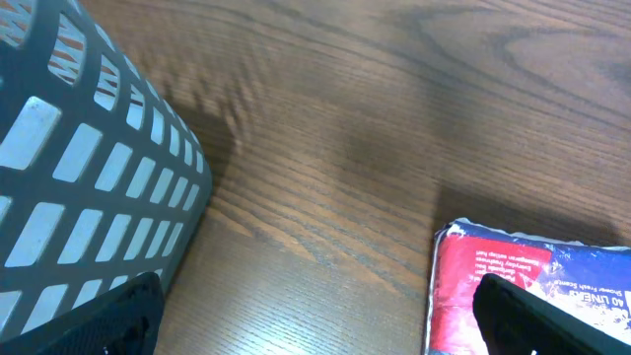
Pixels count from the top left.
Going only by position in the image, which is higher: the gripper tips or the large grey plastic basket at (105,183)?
The large grey plastic basket at (105,183).
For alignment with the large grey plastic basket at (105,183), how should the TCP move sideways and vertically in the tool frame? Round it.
4 inches left; 0 inches up.
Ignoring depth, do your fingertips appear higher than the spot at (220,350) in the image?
Yes.
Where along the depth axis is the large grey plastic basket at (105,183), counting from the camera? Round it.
6 inches.
